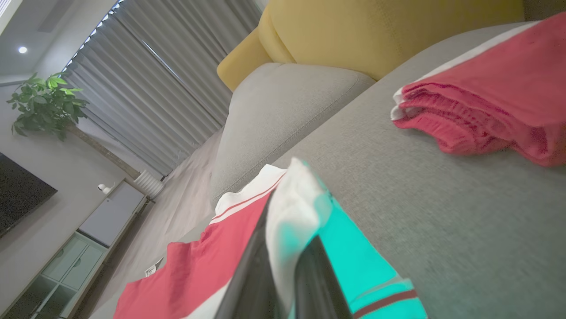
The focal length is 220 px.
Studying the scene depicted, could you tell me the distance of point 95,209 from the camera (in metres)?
2.14

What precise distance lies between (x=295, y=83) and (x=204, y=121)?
10.259 feet

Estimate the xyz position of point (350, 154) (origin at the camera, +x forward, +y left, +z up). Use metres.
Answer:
(0.249, -0.077, 0.026)

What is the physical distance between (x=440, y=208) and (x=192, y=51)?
145.35 inches

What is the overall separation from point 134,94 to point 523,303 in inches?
161.13

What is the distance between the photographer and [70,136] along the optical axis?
2743 millimetres

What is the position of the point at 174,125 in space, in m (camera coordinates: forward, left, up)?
(3.499, 1.753, 0.832)

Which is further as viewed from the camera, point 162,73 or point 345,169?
point 162,73

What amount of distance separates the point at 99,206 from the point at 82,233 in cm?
35.0

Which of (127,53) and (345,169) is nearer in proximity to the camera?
(345,169)

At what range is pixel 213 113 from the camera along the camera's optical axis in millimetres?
3490

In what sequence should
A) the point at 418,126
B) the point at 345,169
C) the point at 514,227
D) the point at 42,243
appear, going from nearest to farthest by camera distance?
the point at 514,227, the point at 418,126, the point at 345,169, the point at 42,243

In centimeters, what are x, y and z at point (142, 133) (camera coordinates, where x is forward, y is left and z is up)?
(347.6, 226.2, 71.0)

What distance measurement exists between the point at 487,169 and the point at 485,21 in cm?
48.7

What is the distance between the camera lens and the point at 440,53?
30.9 cm

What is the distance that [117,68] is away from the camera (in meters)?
3.01

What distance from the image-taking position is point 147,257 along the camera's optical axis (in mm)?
1668

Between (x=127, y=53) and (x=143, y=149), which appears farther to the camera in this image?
(x=143, y=149)

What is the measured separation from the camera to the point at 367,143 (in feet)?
0.80

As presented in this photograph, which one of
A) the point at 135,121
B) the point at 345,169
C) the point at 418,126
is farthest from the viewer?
the point at 135,121

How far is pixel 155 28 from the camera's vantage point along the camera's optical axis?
2.86 metres

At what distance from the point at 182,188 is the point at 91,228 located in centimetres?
88.2

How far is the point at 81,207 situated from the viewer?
231.2cm
